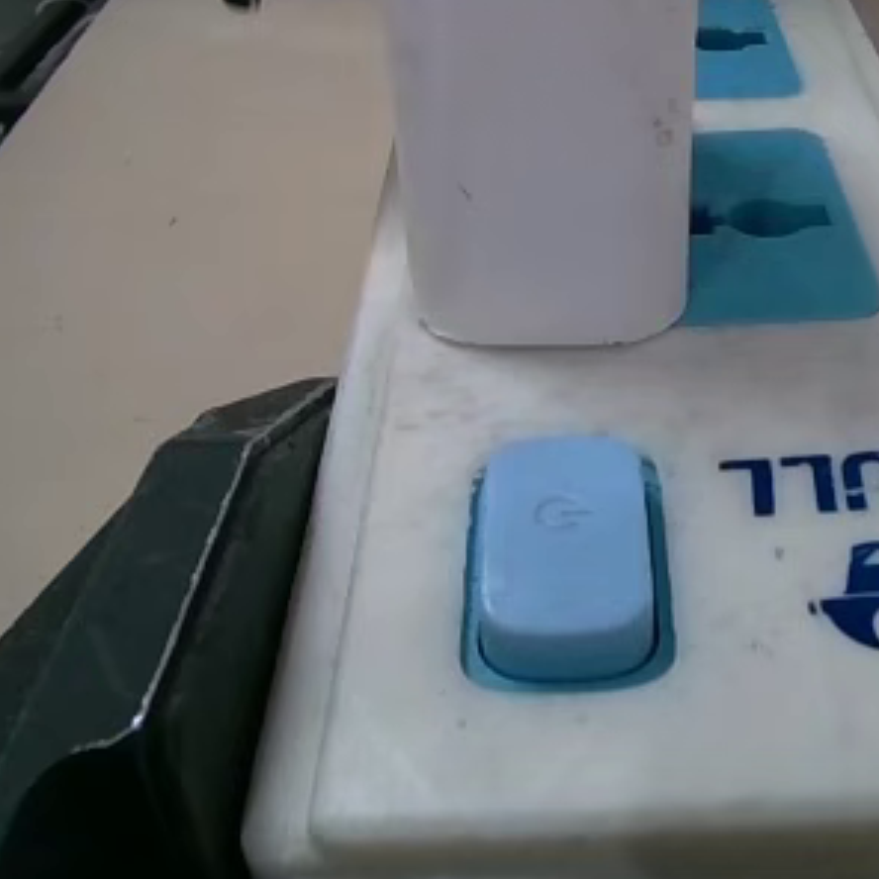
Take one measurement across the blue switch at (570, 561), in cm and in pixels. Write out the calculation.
Real span ≈ 1.1 cm
Opposite edges: (470, 561), (654, 561)
Span in the image = 654 − 470 = 184 px
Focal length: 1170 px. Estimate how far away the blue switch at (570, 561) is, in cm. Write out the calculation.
Distance = focal length × real span ÷ span in the image = 1170 × 1.1 ÷ 184 = 7.0 cm
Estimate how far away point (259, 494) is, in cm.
7.7
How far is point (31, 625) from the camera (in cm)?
6.4
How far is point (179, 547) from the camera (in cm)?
6.9
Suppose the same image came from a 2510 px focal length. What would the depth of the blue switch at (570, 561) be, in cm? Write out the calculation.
Distance = focal length × real span ÷ span in the image = 2510 × 1.1 ÷ 184 = 15.0 cm
